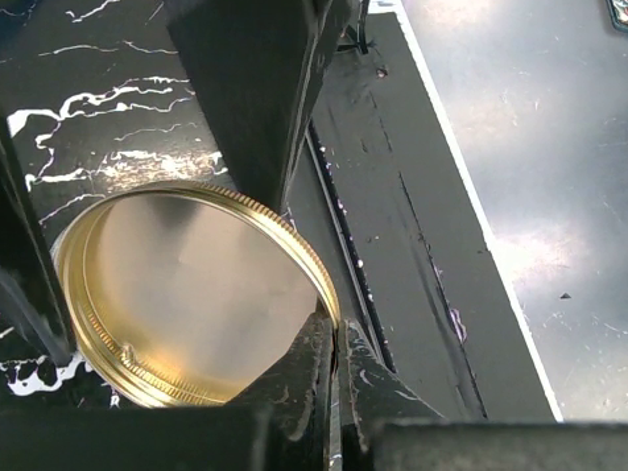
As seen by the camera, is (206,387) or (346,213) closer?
(206,387)

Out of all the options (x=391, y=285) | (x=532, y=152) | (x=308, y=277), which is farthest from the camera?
(x=532, y=152)

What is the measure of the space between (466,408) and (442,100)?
0.275 meters

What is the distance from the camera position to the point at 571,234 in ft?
1.518

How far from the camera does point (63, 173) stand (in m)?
0.368

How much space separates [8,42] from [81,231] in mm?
324

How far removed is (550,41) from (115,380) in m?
0.559

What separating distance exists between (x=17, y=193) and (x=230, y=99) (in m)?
0.080

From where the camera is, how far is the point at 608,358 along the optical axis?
0.425 metres

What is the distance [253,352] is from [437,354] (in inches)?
10.20

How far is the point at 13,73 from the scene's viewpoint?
38.5cm

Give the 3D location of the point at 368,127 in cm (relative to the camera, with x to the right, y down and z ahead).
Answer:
(4.7, -9.2, 44.5)

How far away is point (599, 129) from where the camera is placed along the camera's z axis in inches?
20.47

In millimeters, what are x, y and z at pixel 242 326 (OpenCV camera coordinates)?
(-22, 28, 157)

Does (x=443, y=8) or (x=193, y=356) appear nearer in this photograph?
(x=193, y=356)

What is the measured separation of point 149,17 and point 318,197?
0.199 m

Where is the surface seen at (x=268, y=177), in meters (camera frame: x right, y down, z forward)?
(-0.014, -0.018, 0.166)

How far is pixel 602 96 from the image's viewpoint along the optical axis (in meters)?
0.539

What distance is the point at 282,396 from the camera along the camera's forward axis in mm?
86

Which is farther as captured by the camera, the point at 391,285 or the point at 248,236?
the point at 391,285

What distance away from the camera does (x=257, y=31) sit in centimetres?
13.9

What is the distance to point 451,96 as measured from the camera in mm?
483

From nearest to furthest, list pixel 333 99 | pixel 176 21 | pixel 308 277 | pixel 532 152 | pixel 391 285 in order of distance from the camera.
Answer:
pixel 308 277 < pixel 176 21 < pixel 391 285 < pixel 333 99 < pixel 532 152
